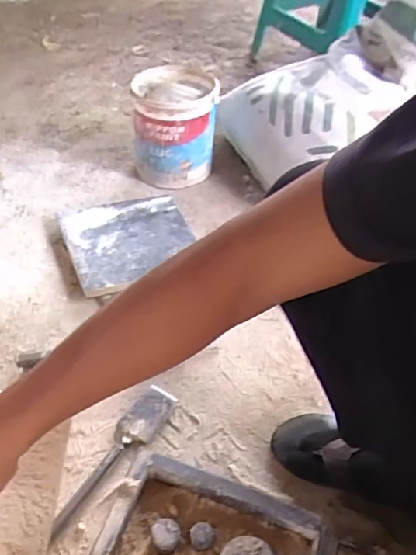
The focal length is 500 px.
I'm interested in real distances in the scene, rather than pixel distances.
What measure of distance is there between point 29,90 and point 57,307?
81.6 cm

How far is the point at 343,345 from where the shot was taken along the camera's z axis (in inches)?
21.38

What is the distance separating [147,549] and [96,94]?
124.0 cm

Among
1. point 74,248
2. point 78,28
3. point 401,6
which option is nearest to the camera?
point 74,248

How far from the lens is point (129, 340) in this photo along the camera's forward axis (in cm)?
36.4

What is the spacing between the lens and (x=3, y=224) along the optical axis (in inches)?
39.22

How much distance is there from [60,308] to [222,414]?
0.336m

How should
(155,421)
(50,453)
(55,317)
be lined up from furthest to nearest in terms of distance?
(55,317)
(155,421)
(50,453)

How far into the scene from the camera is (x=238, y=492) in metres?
0.536

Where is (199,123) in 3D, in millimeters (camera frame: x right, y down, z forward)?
(-23, -310, 1088)

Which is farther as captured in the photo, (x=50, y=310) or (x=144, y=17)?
(x=144, y=17)

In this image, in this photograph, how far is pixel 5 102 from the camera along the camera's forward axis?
52.59 inches

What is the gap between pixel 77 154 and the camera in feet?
3.975

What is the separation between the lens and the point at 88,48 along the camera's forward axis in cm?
163.7

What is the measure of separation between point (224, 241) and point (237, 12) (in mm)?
1906

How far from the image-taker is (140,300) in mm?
365

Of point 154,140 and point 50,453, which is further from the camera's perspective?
point 154,140

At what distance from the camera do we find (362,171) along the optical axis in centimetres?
30.4

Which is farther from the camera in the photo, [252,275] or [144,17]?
[144,17]

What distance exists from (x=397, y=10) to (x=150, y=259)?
0.653 m

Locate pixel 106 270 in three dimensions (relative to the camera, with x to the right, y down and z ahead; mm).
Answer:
(-185, -11, 895)

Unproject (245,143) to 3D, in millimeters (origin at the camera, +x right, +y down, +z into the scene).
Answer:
(74, -279, 1131)

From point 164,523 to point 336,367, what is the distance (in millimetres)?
252
